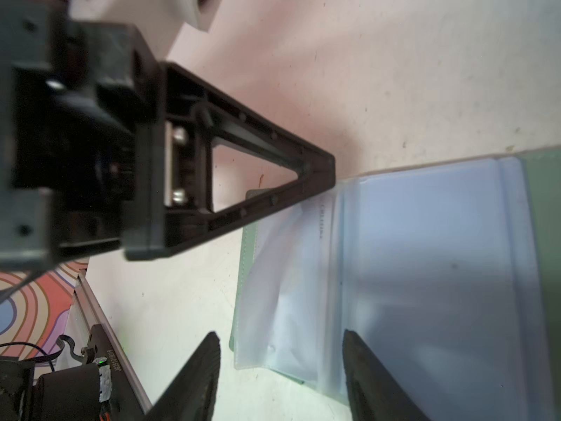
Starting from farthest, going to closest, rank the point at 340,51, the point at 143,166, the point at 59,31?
the point at 340,51, the point at 143,166, the point at 59,31

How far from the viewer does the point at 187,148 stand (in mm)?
91

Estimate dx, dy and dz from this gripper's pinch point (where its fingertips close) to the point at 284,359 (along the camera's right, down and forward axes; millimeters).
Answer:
(4, 28, 38)

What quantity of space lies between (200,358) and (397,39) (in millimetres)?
165

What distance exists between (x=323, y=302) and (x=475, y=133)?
98 millimetres

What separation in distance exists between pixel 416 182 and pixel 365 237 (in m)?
0.032

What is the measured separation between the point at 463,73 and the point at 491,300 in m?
0.088

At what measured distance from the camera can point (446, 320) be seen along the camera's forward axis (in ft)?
0.294

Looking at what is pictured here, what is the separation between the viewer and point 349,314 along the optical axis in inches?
4.43

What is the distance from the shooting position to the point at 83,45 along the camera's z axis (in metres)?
0.064

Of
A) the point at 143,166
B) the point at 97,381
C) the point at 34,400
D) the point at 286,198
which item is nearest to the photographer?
the point at 143,166

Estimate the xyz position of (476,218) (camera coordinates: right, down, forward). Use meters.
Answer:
(0.073, 0.003, 0.089)

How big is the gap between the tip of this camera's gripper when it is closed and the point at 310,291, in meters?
0.039

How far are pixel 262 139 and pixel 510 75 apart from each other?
0.101 meters

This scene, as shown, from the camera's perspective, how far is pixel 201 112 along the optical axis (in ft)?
0.290

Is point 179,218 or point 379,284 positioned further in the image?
point 379,284

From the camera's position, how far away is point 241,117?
9.6 cm

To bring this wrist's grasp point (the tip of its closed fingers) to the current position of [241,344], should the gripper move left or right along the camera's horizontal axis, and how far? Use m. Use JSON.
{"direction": "left", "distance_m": 0.023}

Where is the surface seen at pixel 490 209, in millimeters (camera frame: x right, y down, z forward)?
(77, 0, 87)

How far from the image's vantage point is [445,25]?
111 mm

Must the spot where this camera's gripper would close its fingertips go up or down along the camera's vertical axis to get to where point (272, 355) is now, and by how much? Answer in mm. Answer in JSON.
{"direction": "down", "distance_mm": 30}

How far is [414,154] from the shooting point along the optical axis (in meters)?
0.112

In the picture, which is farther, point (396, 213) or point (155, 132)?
point (396, 213)

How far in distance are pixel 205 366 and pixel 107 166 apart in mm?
75

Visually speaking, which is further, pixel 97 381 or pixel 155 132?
pixel 97 381

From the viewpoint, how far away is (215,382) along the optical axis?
3.43 inches

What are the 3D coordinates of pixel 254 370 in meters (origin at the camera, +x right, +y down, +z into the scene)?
(-0.017, 0.098, 0.155)
